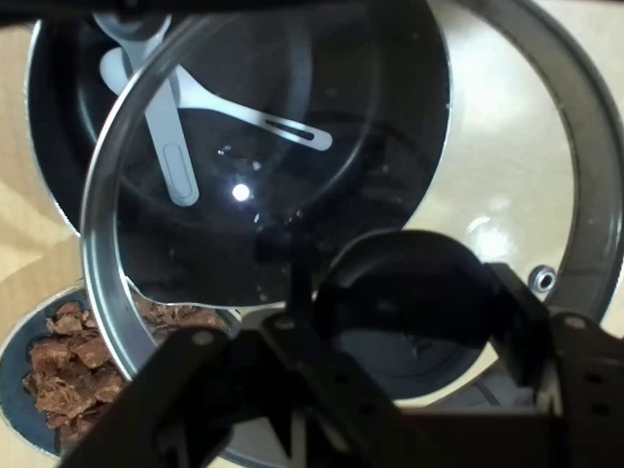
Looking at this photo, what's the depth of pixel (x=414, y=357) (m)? About 0.154m
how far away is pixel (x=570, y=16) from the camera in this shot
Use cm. About 37.4cm
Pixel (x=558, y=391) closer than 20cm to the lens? Yes
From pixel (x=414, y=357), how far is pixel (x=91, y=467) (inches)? About 3.9in
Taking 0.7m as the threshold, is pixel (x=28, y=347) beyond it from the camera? No
